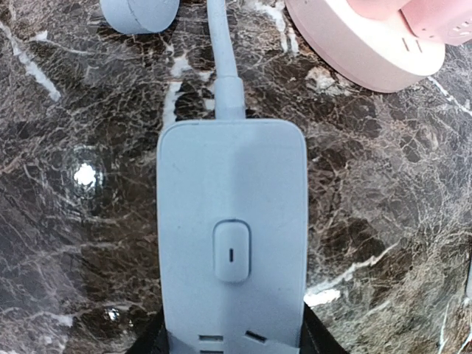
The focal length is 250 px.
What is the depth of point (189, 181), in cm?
6.6
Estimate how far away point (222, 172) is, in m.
0.067
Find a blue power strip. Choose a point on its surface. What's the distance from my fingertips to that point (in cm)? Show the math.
Where the fingertips would meet: at (236, 312), depth ≈ 9.2 cm
Blue power strip: at (231, 221), depth ≈ 6.7 cm
Ahead = object depth - fingertip depth = 6.7 - 9.2 = -2.5 cm
Right of the fingertips ≈ -0.2 cm
Down from the fingertips ≈ -4.2 cm
Total distance = √(ahead² + right² + down²) = √((-2.5)² + (-0.2)² + (-4.2)²) = 4.9 cm
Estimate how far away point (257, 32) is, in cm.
10.8
